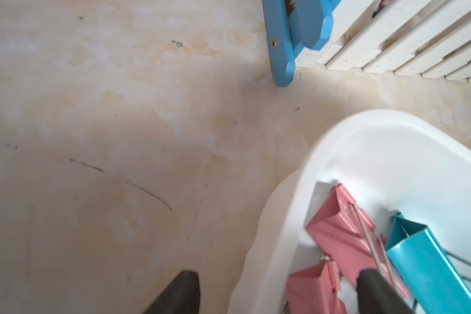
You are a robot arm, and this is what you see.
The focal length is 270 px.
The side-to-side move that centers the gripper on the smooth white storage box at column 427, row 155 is 69 millimetres to the right.
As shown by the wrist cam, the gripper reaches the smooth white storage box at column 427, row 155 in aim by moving up.
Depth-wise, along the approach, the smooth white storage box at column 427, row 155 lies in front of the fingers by 41 millimetres.
